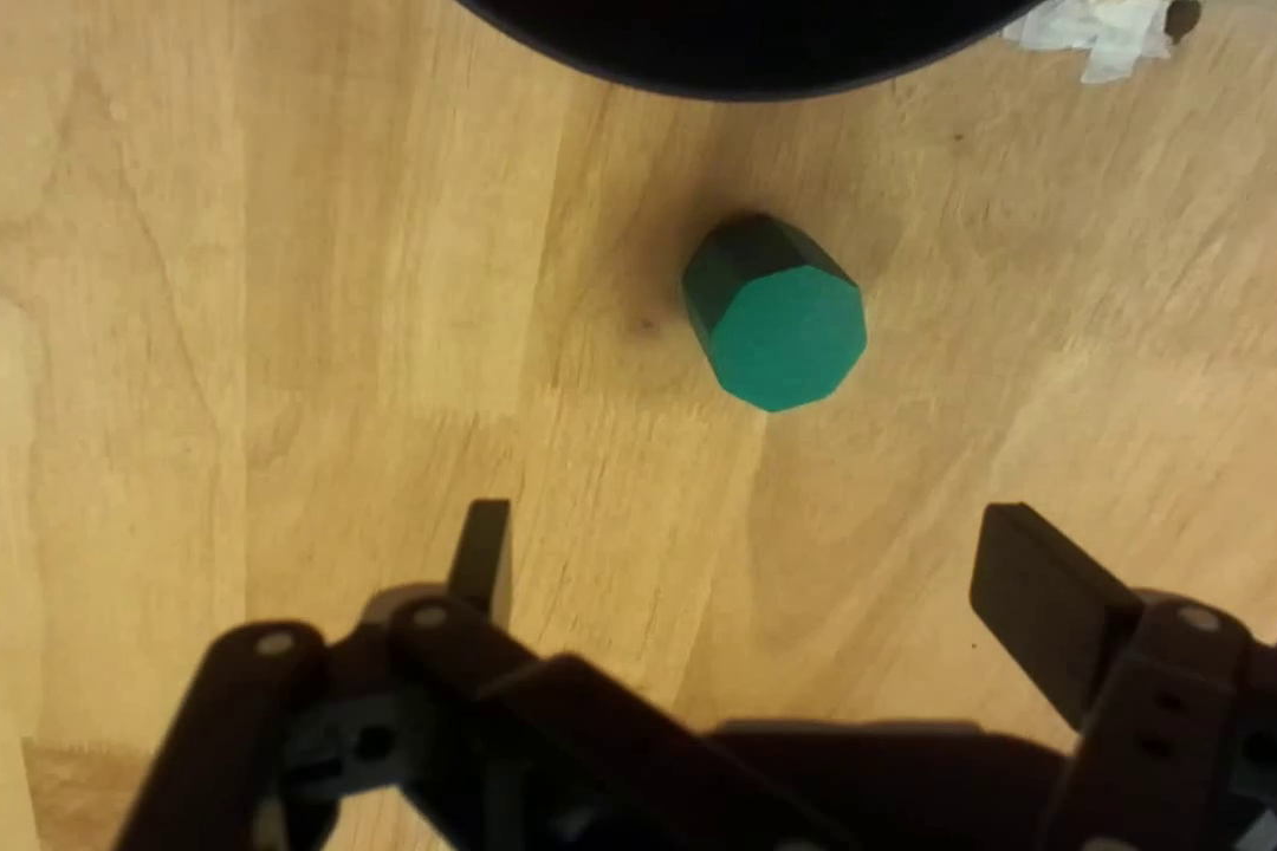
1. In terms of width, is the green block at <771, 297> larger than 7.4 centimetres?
no
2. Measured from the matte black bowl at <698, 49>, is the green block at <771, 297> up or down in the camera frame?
down
